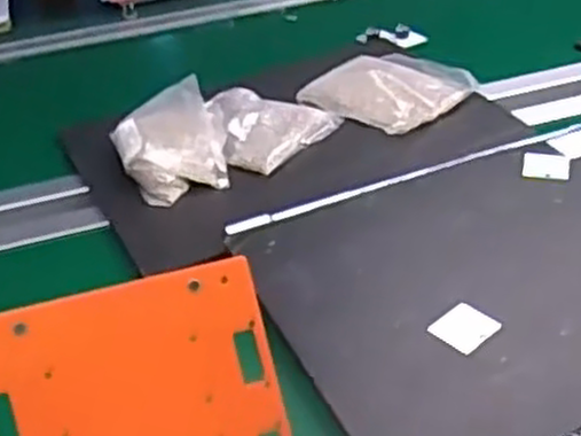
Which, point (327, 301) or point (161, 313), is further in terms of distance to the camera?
point (327, 301)

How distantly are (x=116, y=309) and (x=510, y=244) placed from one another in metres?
0.46

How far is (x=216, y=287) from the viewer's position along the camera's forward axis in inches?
19.45

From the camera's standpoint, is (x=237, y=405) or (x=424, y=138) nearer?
(x=237, y=405)

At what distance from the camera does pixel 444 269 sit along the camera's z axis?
80.5 centimetres

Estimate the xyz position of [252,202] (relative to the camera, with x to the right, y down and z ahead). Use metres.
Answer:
(-0.041, -0.017, 0.948)

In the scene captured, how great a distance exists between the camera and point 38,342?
1.563ft

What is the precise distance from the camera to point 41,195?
1014 millimetres

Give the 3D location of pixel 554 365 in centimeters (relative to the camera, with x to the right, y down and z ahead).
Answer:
(21.5, 12.0, 69.4)

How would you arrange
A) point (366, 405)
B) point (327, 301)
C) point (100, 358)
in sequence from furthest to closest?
point (327, 301) → point (366, 405) → point (100, 358)

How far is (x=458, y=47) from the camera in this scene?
161.3 cm

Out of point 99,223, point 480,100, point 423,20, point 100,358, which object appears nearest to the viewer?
point 100,358

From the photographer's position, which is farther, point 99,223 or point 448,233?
point 99,223

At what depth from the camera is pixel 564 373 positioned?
0.68 metres

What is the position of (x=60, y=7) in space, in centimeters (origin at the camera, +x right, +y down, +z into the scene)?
(-37.8, -34.5, 147.7)

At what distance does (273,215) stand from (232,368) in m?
0.42

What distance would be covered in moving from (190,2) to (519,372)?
98.2cm

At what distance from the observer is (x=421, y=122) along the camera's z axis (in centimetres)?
103.2

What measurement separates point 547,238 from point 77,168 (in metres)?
0.54

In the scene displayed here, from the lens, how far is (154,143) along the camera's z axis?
0.97m

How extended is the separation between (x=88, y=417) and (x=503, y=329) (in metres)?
0.39

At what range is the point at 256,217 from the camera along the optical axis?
89.9 centimetres

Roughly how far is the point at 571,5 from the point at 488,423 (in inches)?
48.16
